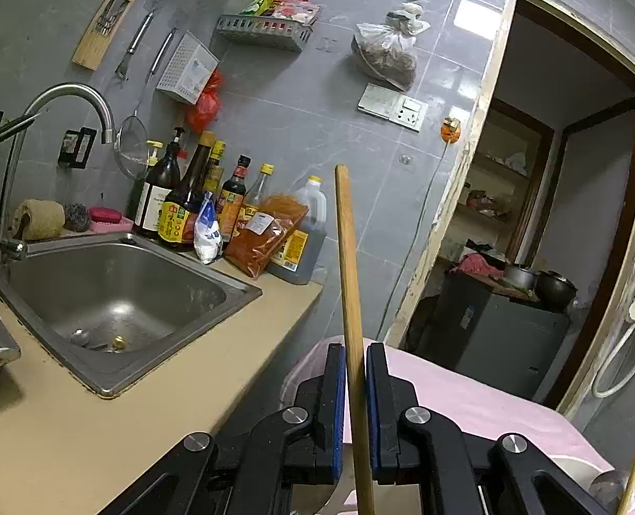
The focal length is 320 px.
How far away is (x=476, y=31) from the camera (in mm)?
672

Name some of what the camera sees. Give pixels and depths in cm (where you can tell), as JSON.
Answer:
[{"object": "beige counter", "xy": [39, 440]}, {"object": "wooden chopstick", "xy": [350, 275], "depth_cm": 13.8}, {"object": "steel sink", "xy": [117, 295], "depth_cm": 57.4}, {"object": "doorway", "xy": [558, 233], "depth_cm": 142.8}]

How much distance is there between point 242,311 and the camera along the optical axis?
19.18 inches

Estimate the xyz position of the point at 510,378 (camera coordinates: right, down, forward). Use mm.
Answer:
(824, 522, 1114)

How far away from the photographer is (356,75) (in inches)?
29.41

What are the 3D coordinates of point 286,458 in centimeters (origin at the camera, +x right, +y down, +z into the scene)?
(-0.9, 4.9, 6.6)

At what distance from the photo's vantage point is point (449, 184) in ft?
2.456

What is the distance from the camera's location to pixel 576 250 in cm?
119.9

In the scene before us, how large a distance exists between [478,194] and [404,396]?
2172 millimetres

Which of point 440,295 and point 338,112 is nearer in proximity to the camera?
point 338,112

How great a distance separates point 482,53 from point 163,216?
0.936 meters

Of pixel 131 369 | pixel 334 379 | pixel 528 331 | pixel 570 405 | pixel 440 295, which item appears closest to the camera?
pixel 334 379

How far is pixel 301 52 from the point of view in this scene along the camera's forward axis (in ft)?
2.503

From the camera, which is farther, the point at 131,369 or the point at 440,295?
the point at 440,295

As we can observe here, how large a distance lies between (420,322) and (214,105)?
150.9 centimetres

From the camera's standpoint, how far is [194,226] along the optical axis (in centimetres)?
64.7

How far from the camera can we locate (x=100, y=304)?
534mm

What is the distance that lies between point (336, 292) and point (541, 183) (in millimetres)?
1794
